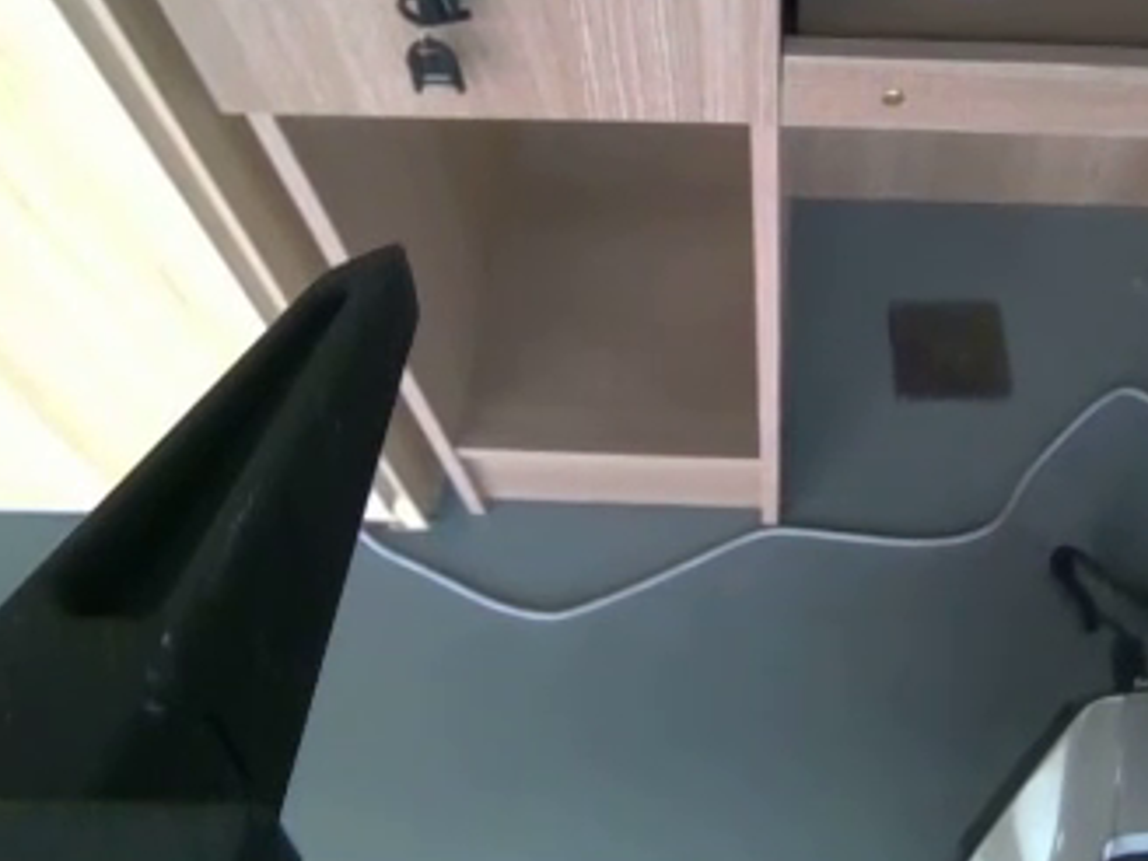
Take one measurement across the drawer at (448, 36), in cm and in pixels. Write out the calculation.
Real size ≈ 29.1 cm
Endpoints: (175, 30), (776, 44)
Size in the image = sqrt((776 - 175)^2 + (44 - 30)^2) = 601 px
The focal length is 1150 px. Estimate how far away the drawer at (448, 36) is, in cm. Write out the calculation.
Depth = focal length * real size / size in the image = 1150 * 29.1 / 601 = 55.7 cm
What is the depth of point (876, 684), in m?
1.009
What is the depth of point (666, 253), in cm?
110.7
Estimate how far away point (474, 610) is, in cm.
105.0
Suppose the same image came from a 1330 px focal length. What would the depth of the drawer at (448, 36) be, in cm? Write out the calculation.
Depth = focal length * real size / size in the image = 1330 * 29.1 / 601 = 64.4 cm
